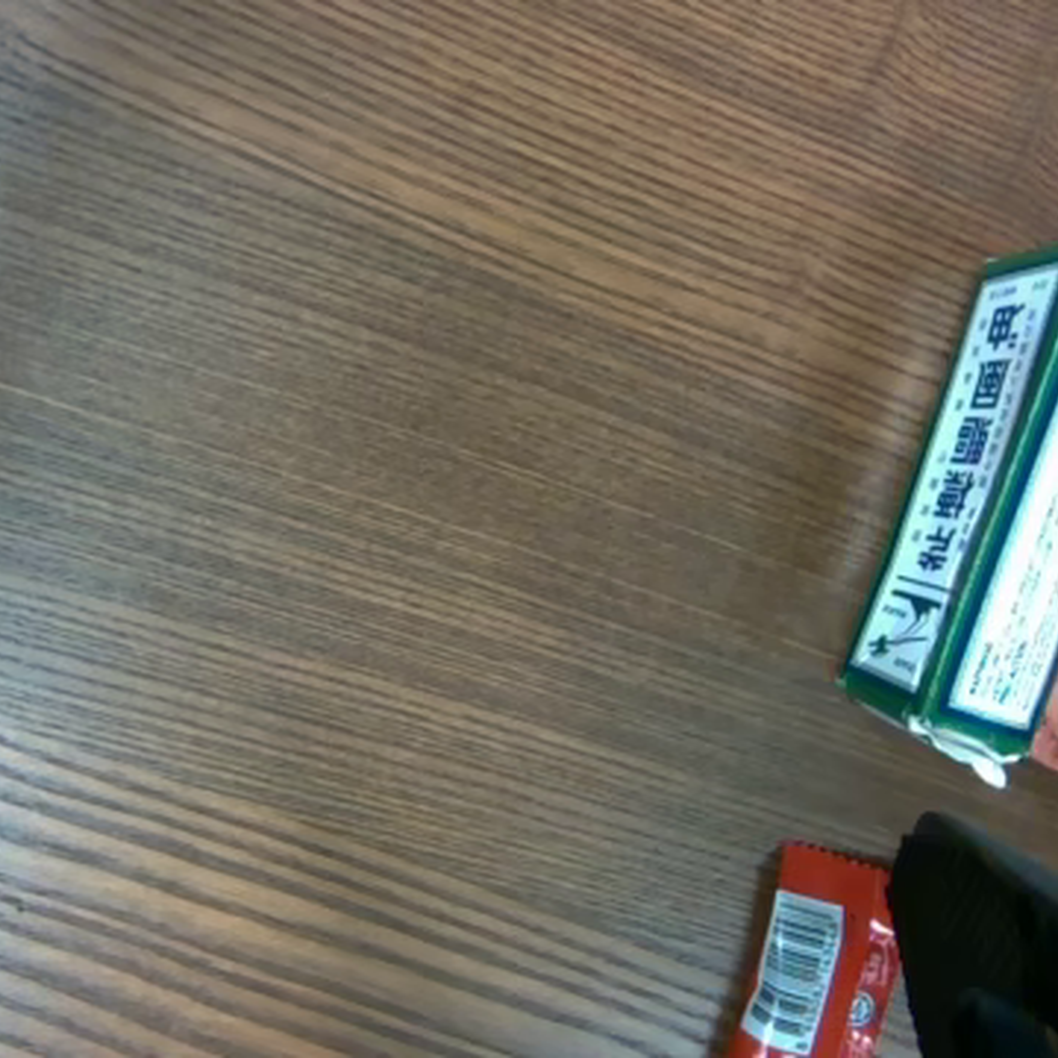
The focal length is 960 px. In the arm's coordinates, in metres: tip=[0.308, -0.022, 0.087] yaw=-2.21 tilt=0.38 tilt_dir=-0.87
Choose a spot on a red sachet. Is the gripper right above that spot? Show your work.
Red sachet: at (824, 980)
Where the gripper would land: (374, 655)
Error right in the picture ≈ 0.097 m
Error up in the picture ≈ -0.071 m
Picture right, in the arm's axes = (cos(yaw), sin(yaw)) = (cos(-2.21), sin(-2.21)) = (-0.597, -0.803)
Picture up, in the arm's axes = (-sin(yaw), cos(yaw)) = (0.803, -0.597)
Move = error right × picture right + error up × picture up = 0.097 × (-0.597, -0.803) + (-0.071) × (0.803, -0.597) = (-0.115, -0.036) m
New position = tip + move = (0.308, -0.022) + (-0.115, -0.036) = (0.193, -0.058) m
Distance to move = √((-0.115)² + (-0.036)²) = 0.121 m
Lined up (within 0.02 m)? 0.121 ≥ 0.02, so no
